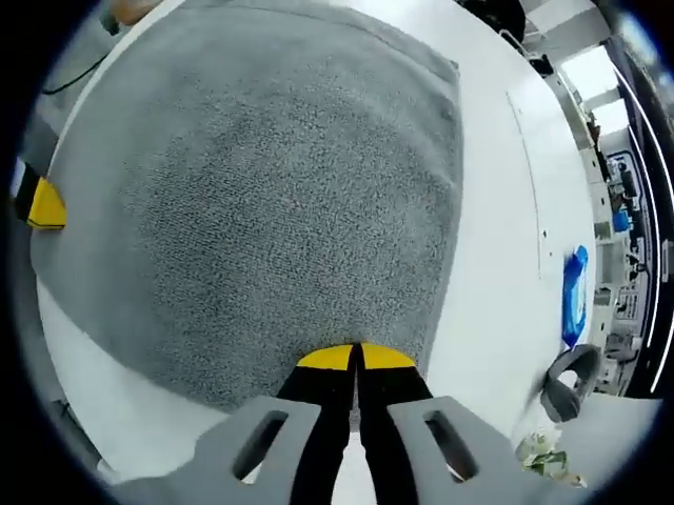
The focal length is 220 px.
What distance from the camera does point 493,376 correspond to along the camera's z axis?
0.16 m

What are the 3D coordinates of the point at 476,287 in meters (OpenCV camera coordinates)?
(0.100, 0.034, 0.153)

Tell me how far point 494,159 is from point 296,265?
0.21 m

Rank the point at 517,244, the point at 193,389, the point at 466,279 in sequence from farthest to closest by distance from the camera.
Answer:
the point at 517,244, the point at 466,279, the point at 193,389

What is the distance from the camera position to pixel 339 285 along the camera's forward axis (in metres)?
0.11

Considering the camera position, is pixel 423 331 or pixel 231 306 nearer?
pixel 231 306

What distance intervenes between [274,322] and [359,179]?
0.280 ft

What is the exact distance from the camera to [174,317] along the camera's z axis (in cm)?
8.4

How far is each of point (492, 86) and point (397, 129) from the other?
0.25 m

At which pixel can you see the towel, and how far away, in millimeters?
(262, 189), 100 millimeters

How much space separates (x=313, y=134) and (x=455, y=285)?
0.444 feet

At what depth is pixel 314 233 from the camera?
0.353 ft

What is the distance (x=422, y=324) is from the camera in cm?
12.5

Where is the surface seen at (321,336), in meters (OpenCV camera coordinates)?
(-0.014, 0.046, 0.106)

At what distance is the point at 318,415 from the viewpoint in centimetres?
5.3

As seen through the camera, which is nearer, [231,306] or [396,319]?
[231,306]

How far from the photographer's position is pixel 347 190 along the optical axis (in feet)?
0.37

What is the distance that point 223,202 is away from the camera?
0.10 m
